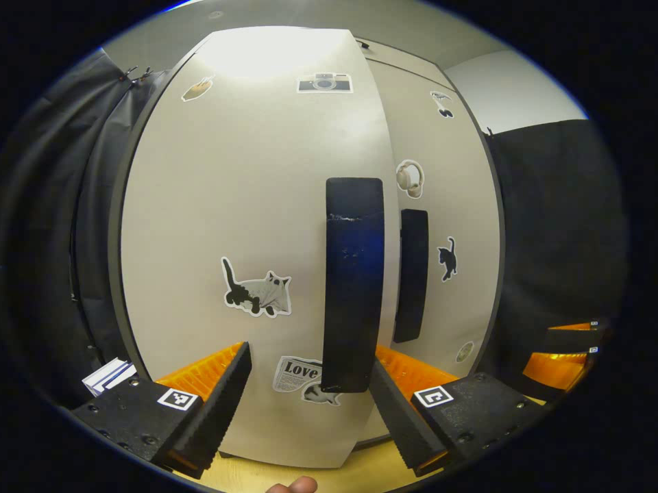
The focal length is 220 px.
Operator: Compute the depth of the point at column 218, row 174 in camera coordinates. Report lengths in centimeters.
Robot: roughly 13.3 cm
Operator: I need to know if the point at column 193, row 309 is closer than 20 cm to the camera.
Robot: yes
Operator: How far away does the point at column 337, row 145 sit from the point where this was shot? Report lengths in centimeters.
Robot: roughly 13.7 cm
Operator: Tell me the distance from the viewpoint to the point at column 281, row 171. Report lengths in centimeters.
Robot: roughly 13.5 cm
Operator: The point at column 232, row 167 from the point at column 339, row 122, distance? Report lengths in centimeters.
Robot: roughly 8.7 cm
Operator: How far is it from the point at column 207, row 361 over to the point at column 337, row 145? Report lengths in centimeters.
Robot: roughly 17.7 cm
Operator: Is it the case that the point at column 207, row 361 is closer to the camera than the point at column 232, row 167?
Robot: yes
Operator: What's the camera's distance to the point at column 339, row 122? Report lengths in centimeters.
Robot: roughly 13.8 cm
